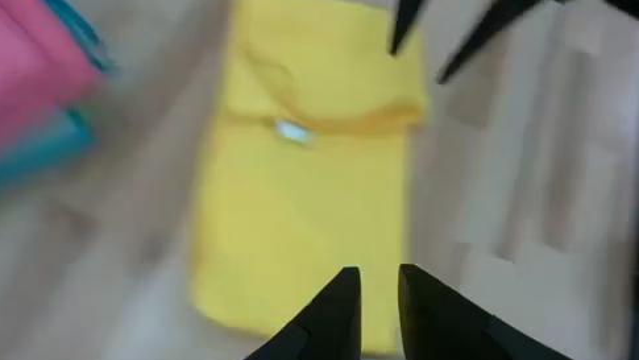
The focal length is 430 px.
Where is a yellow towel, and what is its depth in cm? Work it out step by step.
Location: (299, 207)
Edges: (205, 153), (406, 179)
Size in pixels = sqrt((406 - 205)**2 + (179 - 153)**2) = 203 px
True size ~ 14.5 cm
Distance = focal length * true size / size in pixels = 430 * 14.5 / 203 = 30.7 cm
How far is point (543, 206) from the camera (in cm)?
33.5
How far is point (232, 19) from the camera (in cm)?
33.8
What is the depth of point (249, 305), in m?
0.257
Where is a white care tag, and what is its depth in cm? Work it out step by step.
Location: (294, 132)
Edges: (275, 125), (311, 139)
Size in pixels = sqrt((311 - 275)**2 + (139 - 125)**2) = 39 px
True size ~ 2.8 cm
Distance = focal length * true size / size in pixels = 430 * 2.8 / 39 = 30.9 cm
